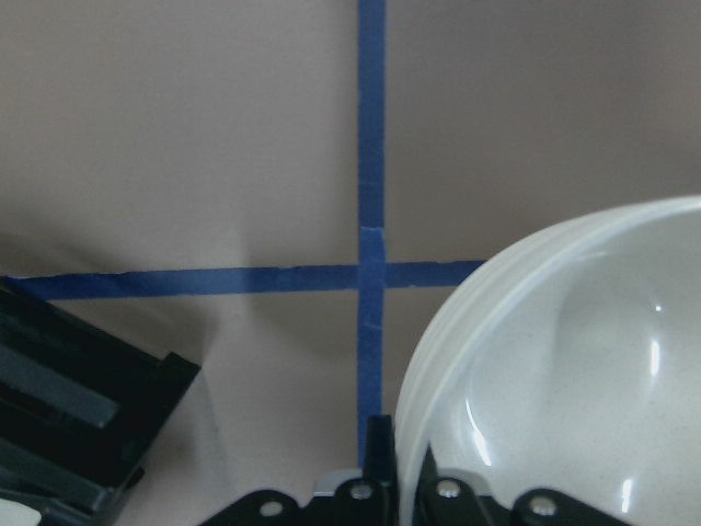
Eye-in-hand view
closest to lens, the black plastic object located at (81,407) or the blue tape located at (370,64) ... the black plastic object
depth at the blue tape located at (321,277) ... 8 in
